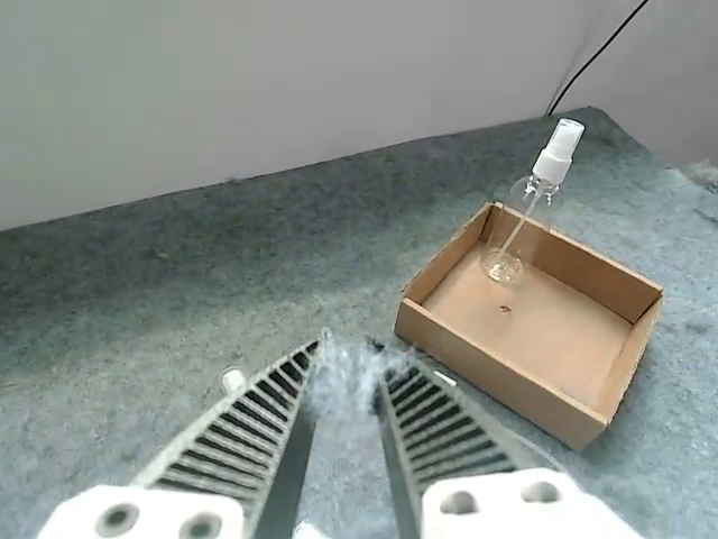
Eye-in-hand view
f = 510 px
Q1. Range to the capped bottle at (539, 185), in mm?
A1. 373 millimeters.

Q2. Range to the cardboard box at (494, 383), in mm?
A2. 348 millimeters.

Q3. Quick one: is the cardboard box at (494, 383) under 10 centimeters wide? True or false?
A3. False.

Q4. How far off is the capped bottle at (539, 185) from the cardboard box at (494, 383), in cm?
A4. 14.7 centimeters.

